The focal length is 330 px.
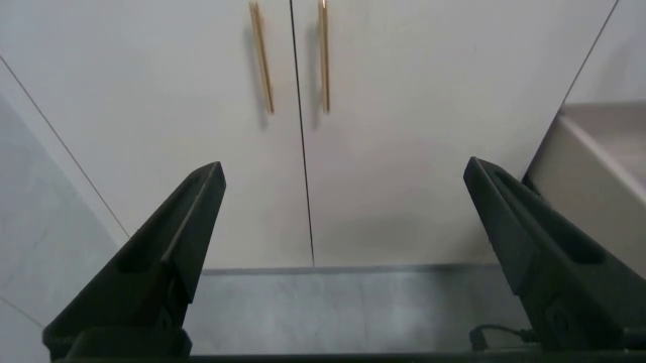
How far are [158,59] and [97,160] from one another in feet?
0.805

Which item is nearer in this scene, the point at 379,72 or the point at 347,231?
the point at 379,72

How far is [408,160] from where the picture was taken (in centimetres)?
54.5

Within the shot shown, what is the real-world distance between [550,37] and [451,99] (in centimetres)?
13.2

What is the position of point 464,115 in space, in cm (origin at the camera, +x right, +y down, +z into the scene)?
(21.4, -10.2, 48.4)

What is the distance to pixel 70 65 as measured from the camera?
443 millimetres

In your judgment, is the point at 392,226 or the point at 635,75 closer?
the point at 635,75

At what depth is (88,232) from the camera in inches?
24.50

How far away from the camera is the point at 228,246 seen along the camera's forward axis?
28.77 inches

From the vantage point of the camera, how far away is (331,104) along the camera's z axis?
0.479 meters

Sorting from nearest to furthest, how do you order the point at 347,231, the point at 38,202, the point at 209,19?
1. the point at 209,19
2. the point at 38,202
3. the point at 347,231

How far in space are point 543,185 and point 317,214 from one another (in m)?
0.414

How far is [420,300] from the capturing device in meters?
0.771

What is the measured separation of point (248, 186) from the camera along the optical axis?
23.38 inches

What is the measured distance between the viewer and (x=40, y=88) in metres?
0.468

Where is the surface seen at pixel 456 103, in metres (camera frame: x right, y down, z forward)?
(0.196, -0.117, 0.470)

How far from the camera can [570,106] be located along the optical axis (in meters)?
0.467

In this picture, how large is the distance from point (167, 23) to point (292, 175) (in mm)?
288

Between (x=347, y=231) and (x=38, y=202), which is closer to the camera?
(x=38, y=202)

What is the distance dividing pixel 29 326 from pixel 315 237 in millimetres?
485

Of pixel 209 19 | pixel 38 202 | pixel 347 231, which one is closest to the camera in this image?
pixel 209 19

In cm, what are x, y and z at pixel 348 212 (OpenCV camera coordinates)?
(5.5, 5.3, 63.5)

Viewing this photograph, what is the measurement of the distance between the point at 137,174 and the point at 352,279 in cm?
52.1
